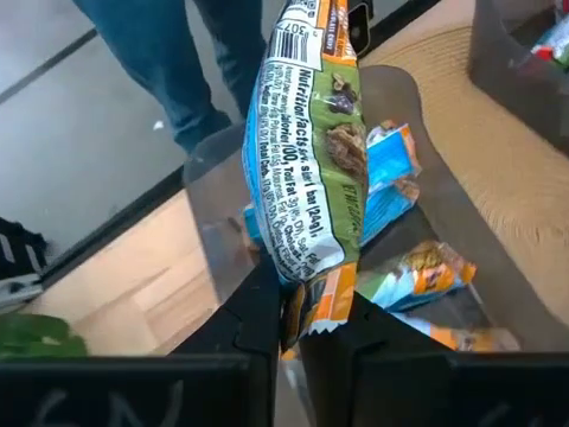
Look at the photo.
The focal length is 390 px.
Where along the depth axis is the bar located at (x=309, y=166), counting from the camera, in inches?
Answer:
3
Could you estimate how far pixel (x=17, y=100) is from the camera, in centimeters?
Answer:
170
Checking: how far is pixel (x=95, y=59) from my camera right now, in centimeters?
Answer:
172
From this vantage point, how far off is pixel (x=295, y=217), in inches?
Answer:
3
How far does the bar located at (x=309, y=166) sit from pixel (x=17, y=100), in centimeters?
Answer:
212
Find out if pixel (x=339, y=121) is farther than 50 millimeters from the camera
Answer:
yes
